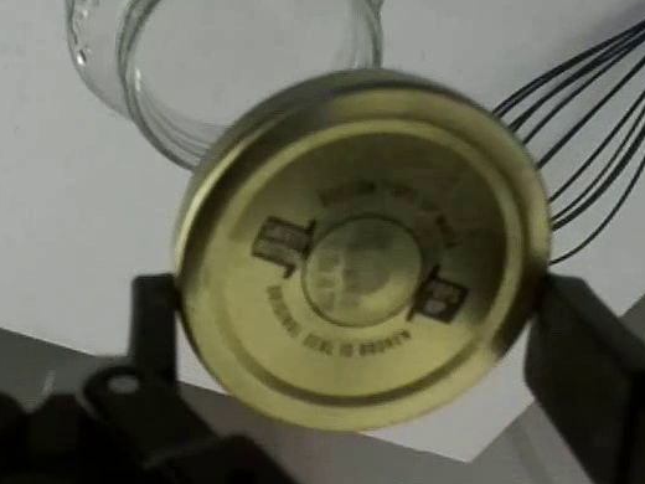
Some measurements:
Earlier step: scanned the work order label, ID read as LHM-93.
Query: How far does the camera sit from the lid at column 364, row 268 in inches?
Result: 6.6 in.
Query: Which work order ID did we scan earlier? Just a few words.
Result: Work order LHM-93
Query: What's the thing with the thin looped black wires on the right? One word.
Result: Whisk
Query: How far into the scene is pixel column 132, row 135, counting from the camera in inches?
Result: 15.7 in.
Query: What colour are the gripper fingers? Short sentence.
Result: The gripper fingers are black.
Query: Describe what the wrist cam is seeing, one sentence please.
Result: A gripper is holding a round gold jar lid above a white surface, with a clear glass container and a wire whisk behind it.
